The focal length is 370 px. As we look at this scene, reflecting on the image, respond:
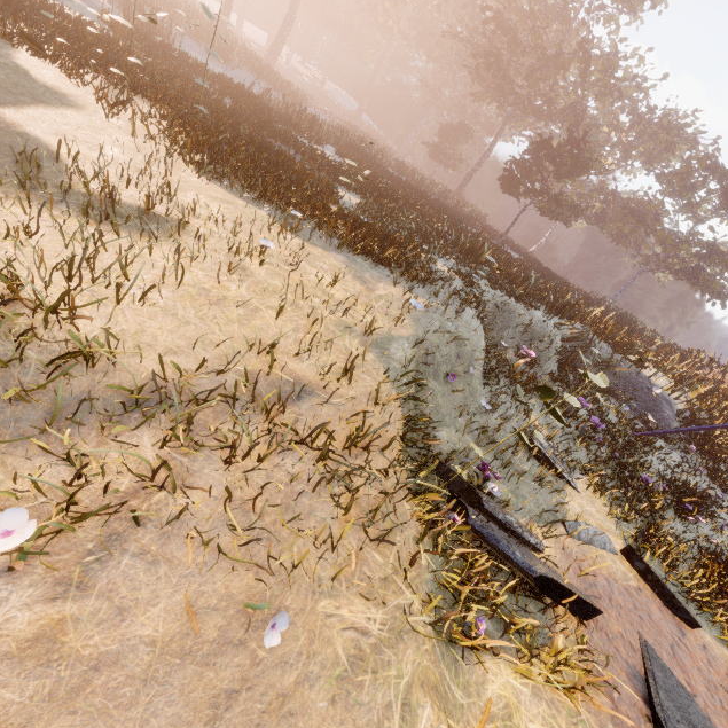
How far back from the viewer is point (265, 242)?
486 cm

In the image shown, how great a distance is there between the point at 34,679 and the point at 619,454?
10.3 m

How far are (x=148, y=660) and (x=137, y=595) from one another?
13.7 inches

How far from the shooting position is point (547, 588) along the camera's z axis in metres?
3.89

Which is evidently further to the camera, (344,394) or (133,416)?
(344,394)

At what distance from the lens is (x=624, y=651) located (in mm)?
4264

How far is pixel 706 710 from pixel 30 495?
709cm

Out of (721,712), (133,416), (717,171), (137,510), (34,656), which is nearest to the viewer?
(34,656)

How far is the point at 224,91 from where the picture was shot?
48.3 feet

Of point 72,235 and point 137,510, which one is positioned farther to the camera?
point 72,235

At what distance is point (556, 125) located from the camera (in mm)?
38584

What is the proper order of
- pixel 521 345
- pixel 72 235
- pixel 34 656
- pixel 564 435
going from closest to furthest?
pixel 34 656
pixel 72 235
pixel 564 435
pixel 521 345

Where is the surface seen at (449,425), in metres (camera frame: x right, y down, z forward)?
(1.47, 1.06, 6.26)

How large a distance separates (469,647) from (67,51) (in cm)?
1215

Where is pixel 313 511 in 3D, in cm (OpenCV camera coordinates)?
(-41, 121, 299)

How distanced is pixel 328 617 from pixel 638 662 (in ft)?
13.5

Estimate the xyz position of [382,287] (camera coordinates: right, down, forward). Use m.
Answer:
(0.33, -1.37, 6.53)

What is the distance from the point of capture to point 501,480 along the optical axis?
5686 mm

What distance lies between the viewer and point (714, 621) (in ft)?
17.8

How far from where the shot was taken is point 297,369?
12.5 feet

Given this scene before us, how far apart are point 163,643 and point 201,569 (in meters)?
0.43

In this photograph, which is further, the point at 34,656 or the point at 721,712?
the point at 721,712

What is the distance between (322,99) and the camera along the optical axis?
57.7 meters
